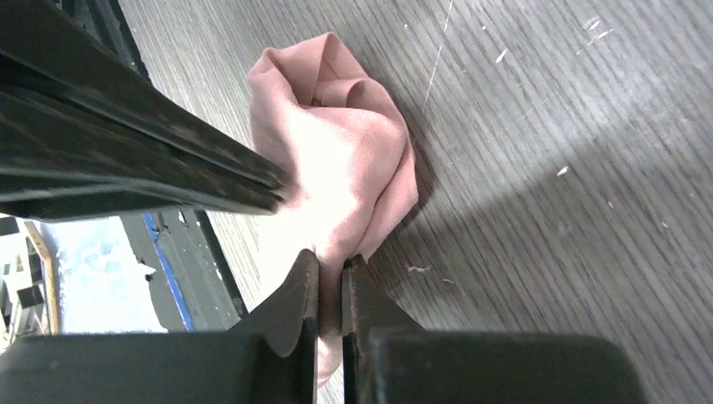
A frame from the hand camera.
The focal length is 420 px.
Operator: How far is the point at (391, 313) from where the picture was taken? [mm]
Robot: About 89 mm.
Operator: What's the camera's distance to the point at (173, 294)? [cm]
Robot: About 27 cm.
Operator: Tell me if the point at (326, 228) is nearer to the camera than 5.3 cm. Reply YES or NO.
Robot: NO.
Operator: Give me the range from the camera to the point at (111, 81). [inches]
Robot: About 4 in.
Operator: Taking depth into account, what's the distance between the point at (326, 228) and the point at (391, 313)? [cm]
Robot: About 4 cm.
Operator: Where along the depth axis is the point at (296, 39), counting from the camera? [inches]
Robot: About 6 in.
